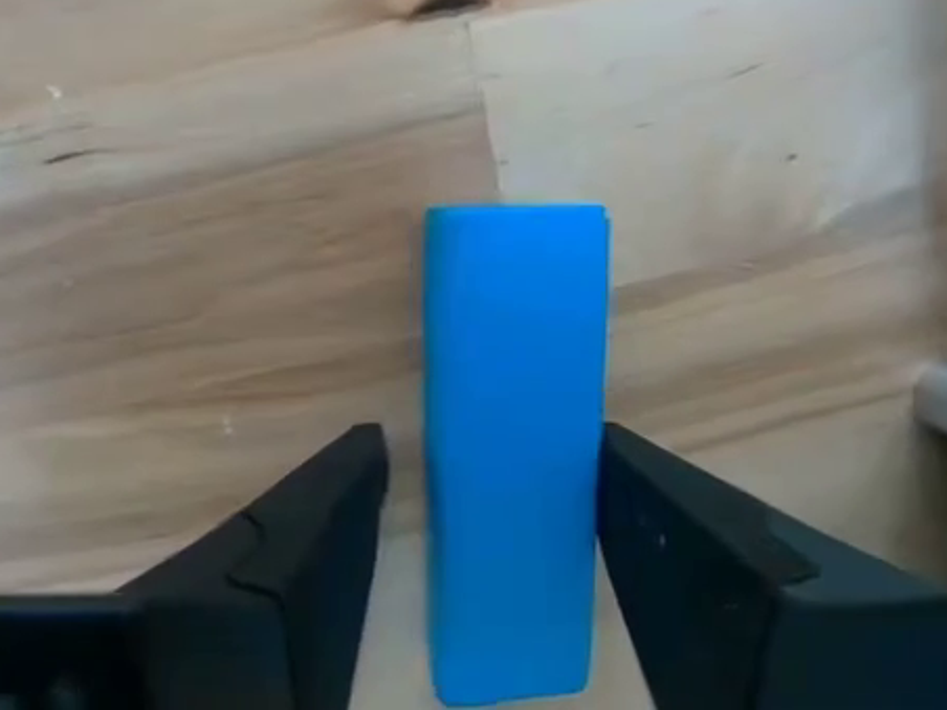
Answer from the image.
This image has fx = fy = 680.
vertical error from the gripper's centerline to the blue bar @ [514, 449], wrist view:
9 millimeters up.
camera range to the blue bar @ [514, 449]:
92 millimeters.
